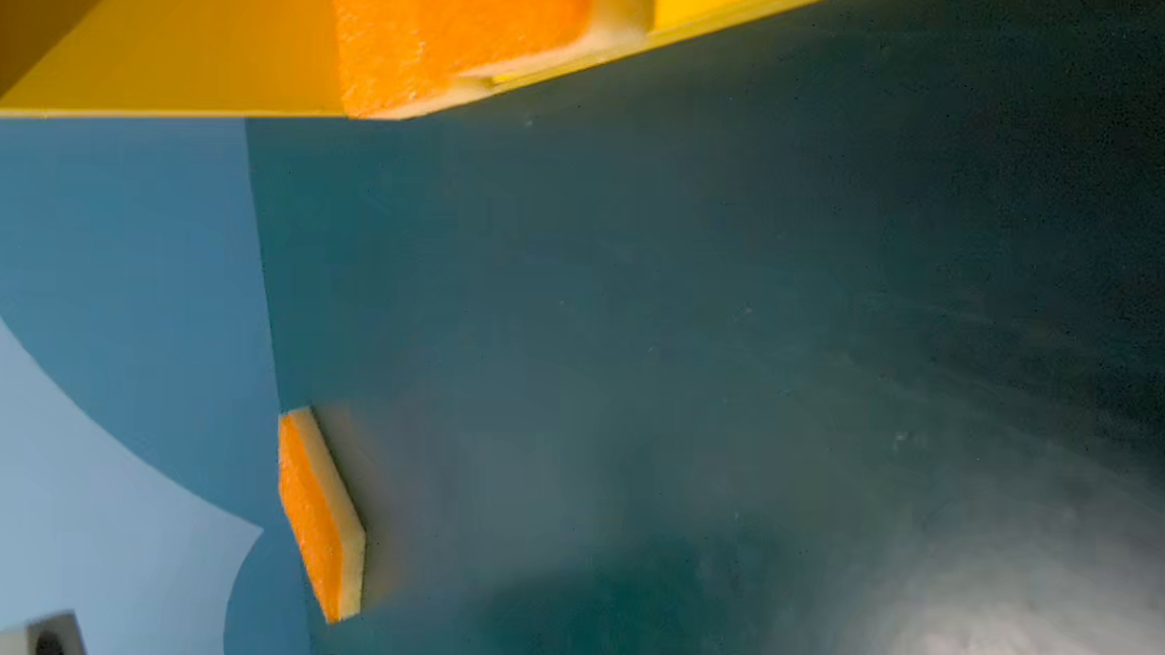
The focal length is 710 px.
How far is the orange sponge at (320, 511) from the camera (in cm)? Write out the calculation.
True size ~ 13.0 cm
Endpoints: (286, 414), (356, 612)
Size in the image = sqrt((356 - 286)**2 + (612 - 414)**2) = 210 px
Distance = focal length * true size / size in the image = 710 * 13.0 / 210 = 44.0 cm
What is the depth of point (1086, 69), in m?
0.10
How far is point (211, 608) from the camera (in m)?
0.62
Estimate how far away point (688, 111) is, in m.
0.16
